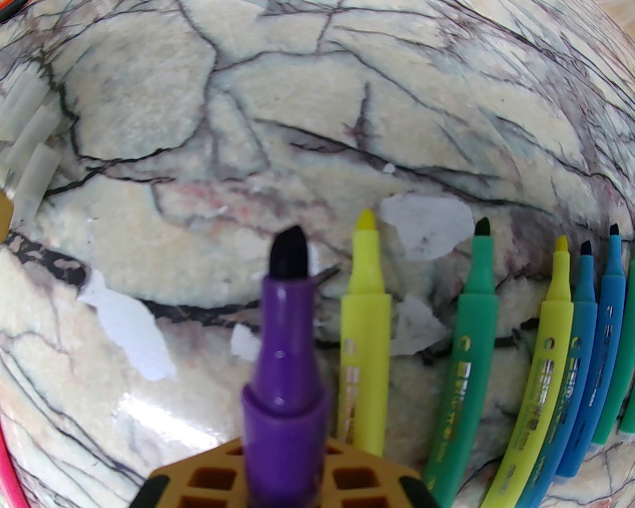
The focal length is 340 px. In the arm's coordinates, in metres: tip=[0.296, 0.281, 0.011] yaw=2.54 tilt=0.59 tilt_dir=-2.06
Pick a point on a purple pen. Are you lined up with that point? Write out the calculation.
Purple pen: pixel (287, 357)
Going straight down, the gripper lands at: (296, 408)
Error right in the picture ≈ 0.001 m
Error up in the picture ≈ 0.026 m
Picture right, in the arm's axes = (cos(yaw), sin(yaw)) = (cos(2.54), sin(2.54)) = (-0.824, 0.566)
Picture up, in the arm's axes = (-sin(yaw), cos(yaw)) = (-0.566, -0.824)
Move = error right × picture right + error up × picture up = 0.001 × (-0.824, 0.566) + 0.026 × (-0.566, -0.824) = (-0.016, -0.021) m
Target = tip + move = (0.296, 0.281) + (-0.016, -0.021) = (0.280, 0.260) m
Length of the move = √((-0.016)² + (-0.021)²) = 0.026 m
Lined up (within 0.02 m)? 0.026 ≥ 0.02, so no
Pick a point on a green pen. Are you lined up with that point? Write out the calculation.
Green pen: pixel (468, 337)
Going straight down, the gripper lands at: (296, 408)
Error right in the picture ≈ 0.055 m
Error up in the picture ≈ 0.023 m
Picture right, in the arm's axes = (cos(yaw), sin(yaw)) = (cos(2.54), sin(2.54)) = (-0.824, 0.566)
Picture up, in the arm's axes = (-sin(yaw), cos(yaw)) = (-0.566, -0.824)
Move = error right × picture right + error up × picture up = 0.055 × (-0.824, 0.566) + 0.023 × (-0.566, -0.824) = (-0.058, 0.012) m
Target = tip + move = (0.296, 0.281) + (-0.058, 0.012) = (0.238, 0.293) m
Length of the move = √((-0.058)² + 0.012²) = 0.059 m
Lined up (within 0.02 m)? 0.059 ≥ 0.02, so no
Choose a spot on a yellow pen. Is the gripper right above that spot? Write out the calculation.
Yellow pen: pixel (365, 317)
Going straight down, the gripper lands at: (296, 408)
Error right in the picture ≈ 0.022 m
Error up in the picture ≈ 0.032 m
Picture right, in the arm's axes = (cos(yaw), sin(yaw)) = (cos(2.54), sin(2.54)) = (-0.824, 0.566)
Picture up, in the arm's axes = (-sin(yaw), cos(yaw)) = (-0.566, -0.824)
Move = error right × picture right + error up × picture up = 0.022 × (-0.824, 0.566) + 0.032 × (-0.566, -0.824) = (-0.036, -0.014) m
Target = tip + move = (0.296, 0.281) + (-0.036, -0.014) = (0.260, 0.267) m
Length of the move = √((-0.036)² + (-0.014)²) = 0.039 m
Lined up (within 0.02 m)? 0.039 ≥ 0.02, so no
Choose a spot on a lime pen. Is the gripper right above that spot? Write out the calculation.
Lime pen: pixel (541, 347)
Going straight down, the gripper lands at: (296, 408)
Error right in the picture ≈ 0.091 m
Error up in the picture ≈ 0.015 m
Picture right, in the arm's axes = (cos(yaw), sin(yaw)) = (cos(2.54), sin(2.54)) = (-0.824, 0.566)
Picture up, in the arm's axes = (-sin(yaw), cos(yaw)) = (-0.566, -0.824)
Move = error right × picture right + error up × picture up = 0.091 × (-0.824, 0.566) + 0.015 × (-0.566, -0.824) = (-0.083, 0.039) m
Target = tip + move = (0.296, 0.281) + (-0.083, 0.039) = (0.213, 0.320) m
Length of the move = √((-0.083)² + 0.039²) = 0.092 m
Lined up (within 0.02 m)? 0.092 ≥ 0.02, so no
